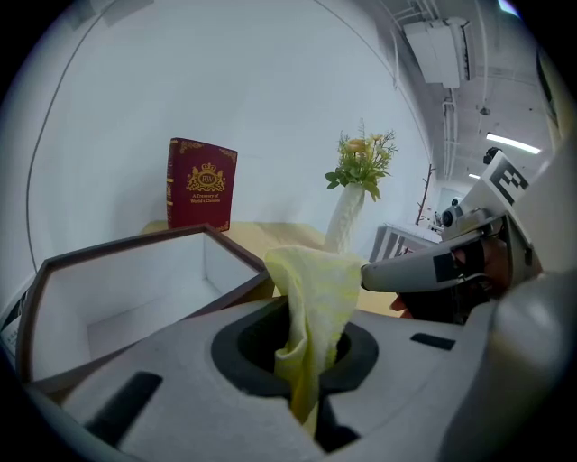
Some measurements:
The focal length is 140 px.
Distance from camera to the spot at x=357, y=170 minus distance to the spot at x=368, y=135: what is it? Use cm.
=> -41.6 cm.
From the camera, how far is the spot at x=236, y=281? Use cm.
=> 13.9 cm.
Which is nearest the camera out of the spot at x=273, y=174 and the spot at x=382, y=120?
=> The spot at x=273, y=174.
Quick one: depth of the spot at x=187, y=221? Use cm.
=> 27.5 cm.
